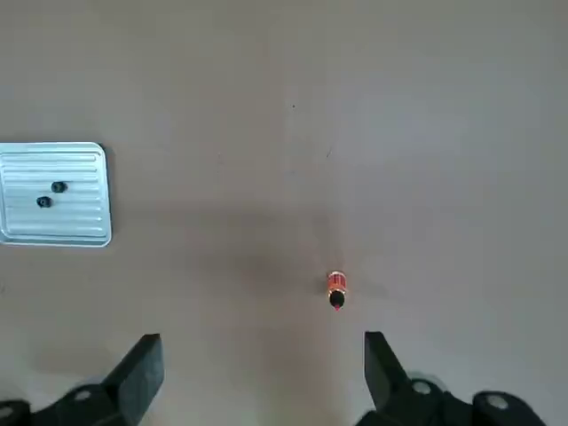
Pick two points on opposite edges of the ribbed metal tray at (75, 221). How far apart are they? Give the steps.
Actual span ≈ 19.9 cm
Edges: (55, 142), (55, 244)
Span in pixels = 244 − 142 = 102 px
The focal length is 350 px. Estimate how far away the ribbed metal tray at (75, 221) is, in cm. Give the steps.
Distance from the camera = focal length × actual span / span in pixels = 350 × 19.9 / 102 = 68.3 cm
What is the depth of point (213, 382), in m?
0.683
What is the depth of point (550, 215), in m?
0.550
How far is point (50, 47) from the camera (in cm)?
62.5
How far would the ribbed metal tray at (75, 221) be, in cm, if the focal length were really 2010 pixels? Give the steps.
Distance from the camera = focal length × actual span / span in pixels = 2010 × 19.9 / 102 = 392.1 cm
